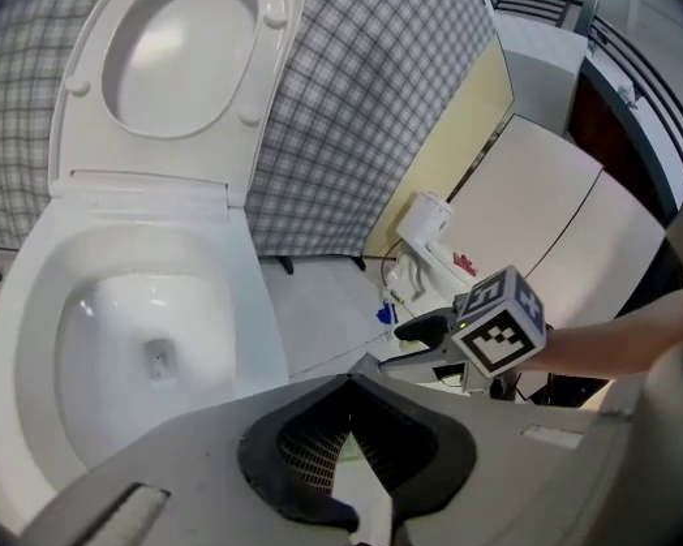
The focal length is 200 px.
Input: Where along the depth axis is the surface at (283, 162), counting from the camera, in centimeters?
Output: 62.9 cm.
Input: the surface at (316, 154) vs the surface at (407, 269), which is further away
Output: The surface at (407, 269).
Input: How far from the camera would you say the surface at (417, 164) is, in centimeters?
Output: 101.7 cm.
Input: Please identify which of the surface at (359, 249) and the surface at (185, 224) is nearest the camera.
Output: The surface at (185, 224).
